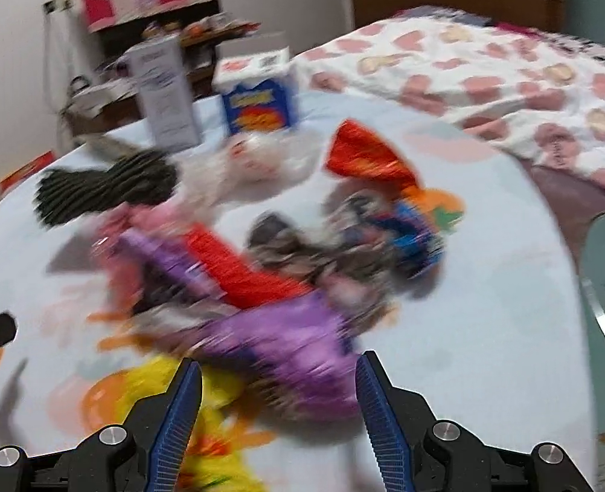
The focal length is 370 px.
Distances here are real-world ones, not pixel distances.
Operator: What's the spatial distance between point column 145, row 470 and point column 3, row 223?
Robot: 40.7 cm
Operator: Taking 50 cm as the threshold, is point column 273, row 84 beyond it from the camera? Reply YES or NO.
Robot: NO
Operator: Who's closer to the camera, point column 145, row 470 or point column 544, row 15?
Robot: Point column 145, row 470
